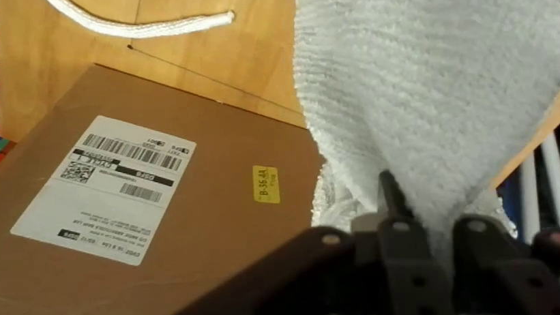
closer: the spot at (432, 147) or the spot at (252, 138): spot at (432, 147)
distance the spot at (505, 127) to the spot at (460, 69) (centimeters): 2.1
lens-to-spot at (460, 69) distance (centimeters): 14.2
